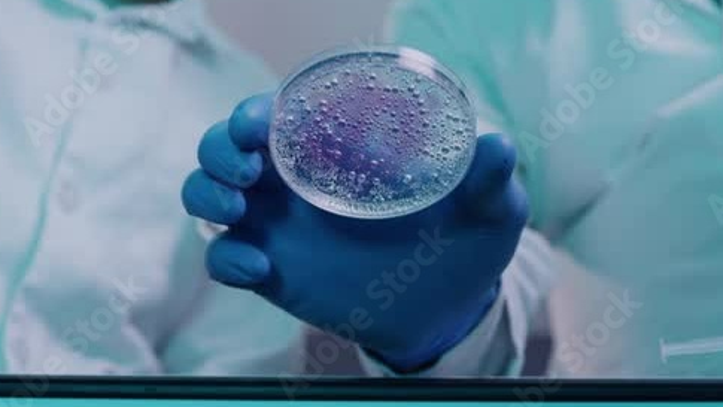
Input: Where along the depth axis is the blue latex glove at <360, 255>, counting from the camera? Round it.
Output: 0.82 m
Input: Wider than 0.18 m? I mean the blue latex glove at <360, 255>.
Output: No
